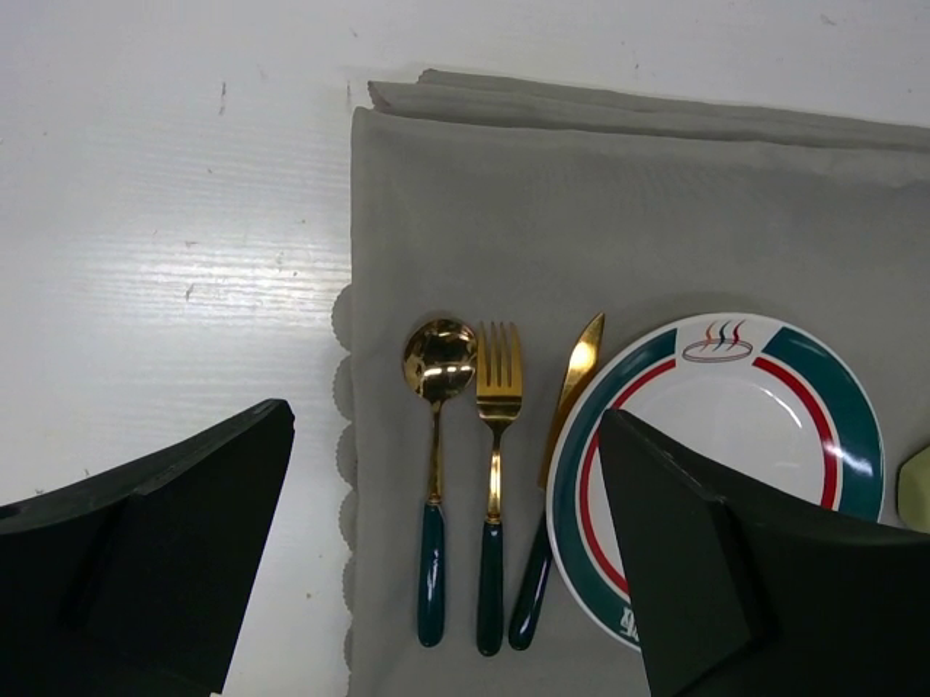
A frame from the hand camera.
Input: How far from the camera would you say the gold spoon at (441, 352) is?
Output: 29.0 centimeters.
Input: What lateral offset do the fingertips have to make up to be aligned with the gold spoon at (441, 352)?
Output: Left: 0.7 centimeters.
